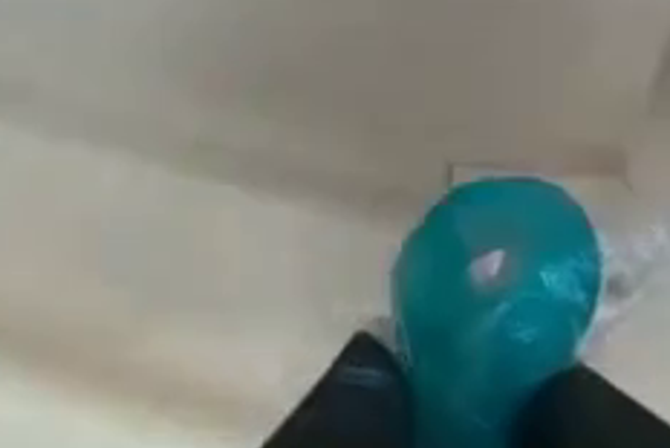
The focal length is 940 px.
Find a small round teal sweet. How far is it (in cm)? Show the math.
Pixel: (486, 322)
Opposite edges: (394, 330), (587, 330)
Span in the image = 587 − 394 = 193 px
Physical span ≈ 1.9 cm
Depth = focal length × physical span / span in the image = 940 × 1.9 / 193 = 9.3 cm
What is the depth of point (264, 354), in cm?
14.8
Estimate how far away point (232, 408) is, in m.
0.152
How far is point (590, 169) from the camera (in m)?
0.131
